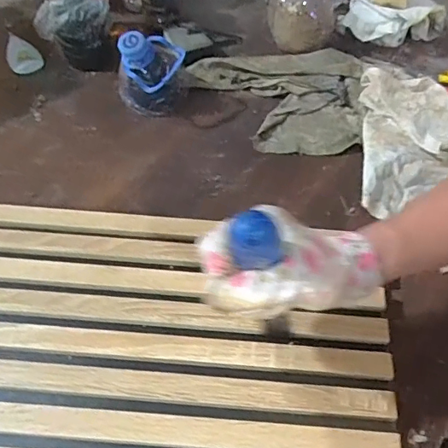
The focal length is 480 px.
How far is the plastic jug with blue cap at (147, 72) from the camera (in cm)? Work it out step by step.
Endpoints: (151, 35), (151, 115)
True span ~ 9.7 cm
Span in the image = 115 - 35 = 80 px
Depth = focal length * true span / span in the image = 480 * 9.7 / 80 = 58.2 cm
